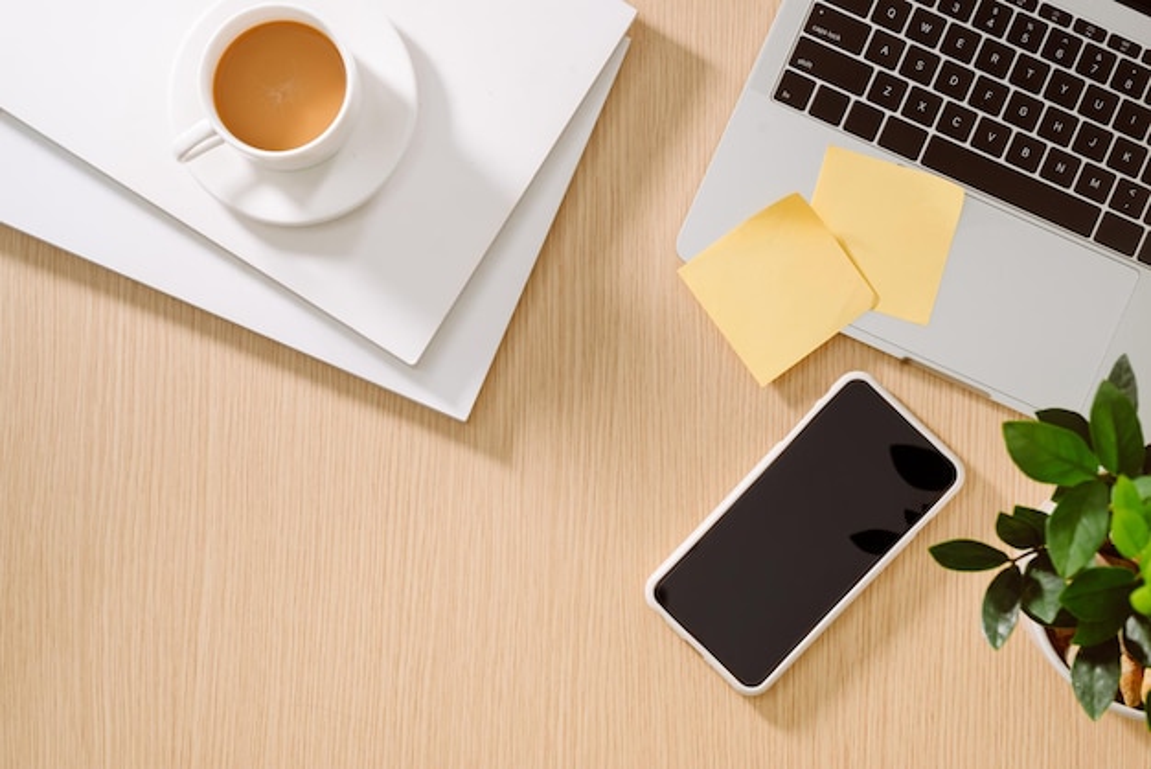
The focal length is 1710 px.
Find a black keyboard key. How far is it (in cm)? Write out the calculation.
Pixel: (1010, 186)
Edges: (925, 149), (1094, 223)
Size in pixels = sqrt((1094 - 925)**2 + (223 - 149)**2) = 184 px
True size ~ 9.7 cm
Depth = focal length * true size / size in pixels = 1710 * 9.7 / 184 = 90.1 cm
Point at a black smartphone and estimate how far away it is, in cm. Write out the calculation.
Pixel: (804, 534)
Edges: (694, 644), (914, 420)
Size in pixels = sqrt((914 - 694)**2 + (644 - 420)**2) = 314 px
True size ~ 16.5 cm
Depth = focal length * true size / size in pixels = 1710 * 16.5 / 314 = 89.9 cm
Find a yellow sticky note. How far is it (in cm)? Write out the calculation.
Pixel: (778, 287)
Edges: (699, 302), (857, 273)
Size in pixels = sqrt((857 - 699)**2 + (302 - 273)**2) = 161 px
True size ~ 8.5 cm
Depth = focal length * true size / size in pixels = 1710 * 8.5 / 161 = 90.3 cm
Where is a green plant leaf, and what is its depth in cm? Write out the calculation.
Pixel: (1050, 453)
Edges: (1004, 433), (1098, 473)
Size in pixels = sqrt((1098 - 1004)**2 + (473 - 433)**2) = 102 px
True size ~ 4.3 cm
Depth = focal length * true size / size in pixels = 1710 * 4.3 / 102 = 72.1 cm
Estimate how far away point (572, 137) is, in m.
0.904
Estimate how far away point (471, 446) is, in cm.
90.4
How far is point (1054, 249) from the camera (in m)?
0.896
